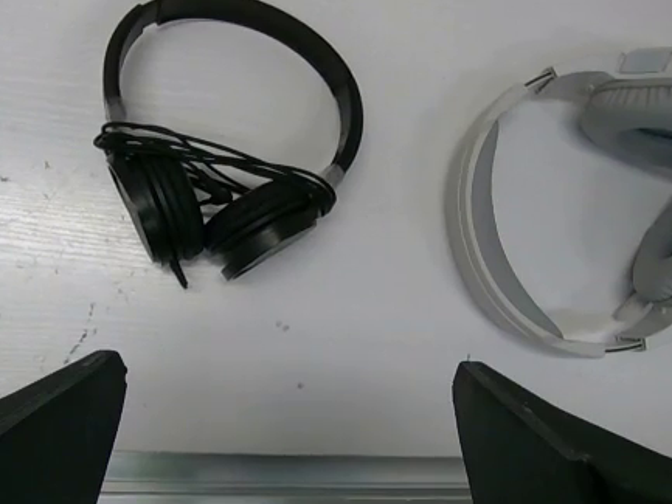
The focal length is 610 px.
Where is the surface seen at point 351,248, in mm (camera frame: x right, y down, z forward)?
(10, -1, 405)

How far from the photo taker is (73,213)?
0.365 meters

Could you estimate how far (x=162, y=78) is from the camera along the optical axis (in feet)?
1.254

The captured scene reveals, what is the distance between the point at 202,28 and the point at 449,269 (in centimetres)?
22.3

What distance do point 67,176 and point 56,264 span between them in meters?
0.054

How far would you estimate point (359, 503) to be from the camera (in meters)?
0.397

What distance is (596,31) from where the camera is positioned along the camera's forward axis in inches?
17.97

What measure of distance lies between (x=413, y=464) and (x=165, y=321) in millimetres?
191

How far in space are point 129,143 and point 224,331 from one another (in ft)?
0.426

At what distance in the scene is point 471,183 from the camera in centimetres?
41.2

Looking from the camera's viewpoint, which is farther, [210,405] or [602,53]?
[602,53]

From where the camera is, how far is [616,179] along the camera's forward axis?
45.4 cm

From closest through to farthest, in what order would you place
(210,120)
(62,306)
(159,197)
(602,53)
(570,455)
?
(570,455) < (159,197) < (62,306) < (210,120) < (602,53)

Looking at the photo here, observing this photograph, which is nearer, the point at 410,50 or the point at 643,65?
the point at 643,65

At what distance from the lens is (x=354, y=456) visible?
1.306ft

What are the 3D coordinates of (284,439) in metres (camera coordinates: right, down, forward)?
(-0.033, 0.122, 0.388)

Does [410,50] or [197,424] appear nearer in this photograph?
[197,424]

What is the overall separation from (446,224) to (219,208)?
156mm

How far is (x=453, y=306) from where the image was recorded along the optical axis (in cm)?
42.0

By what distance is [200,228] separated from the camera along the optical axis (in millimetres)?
327

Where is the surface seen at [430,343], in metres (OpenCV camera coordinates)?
(0.064, 0.063, 0.414)

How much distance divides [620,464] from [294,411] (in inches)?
12.75

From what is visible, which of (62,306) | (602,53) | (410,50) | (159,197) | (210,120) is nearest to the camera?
(159,197)
